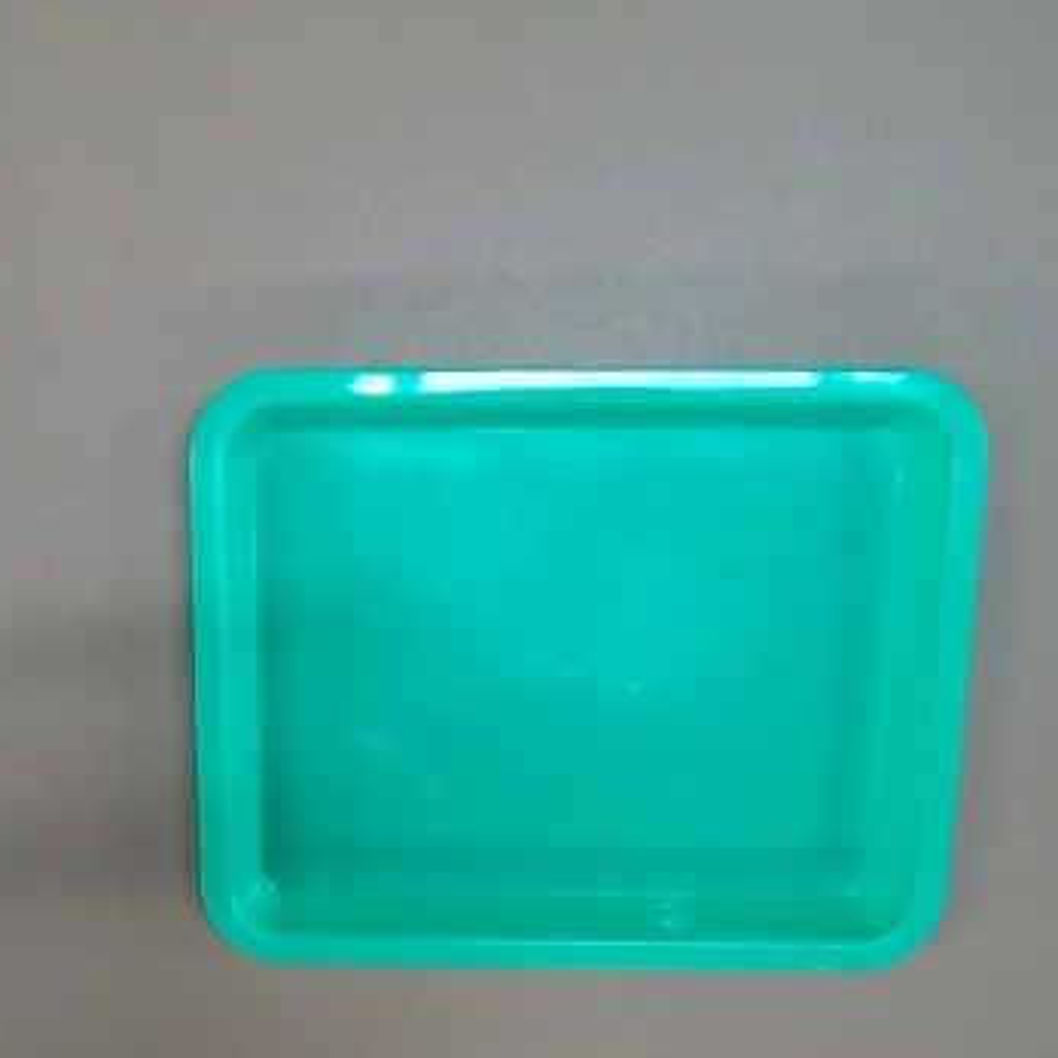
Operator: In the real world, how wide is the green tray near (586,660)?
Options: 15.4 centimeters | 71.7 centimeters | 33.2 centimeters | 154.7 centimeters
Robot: 33.2 centimeters
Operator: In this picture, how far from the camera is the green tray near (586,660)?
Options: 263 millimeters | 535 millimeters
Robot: 535 millimeters
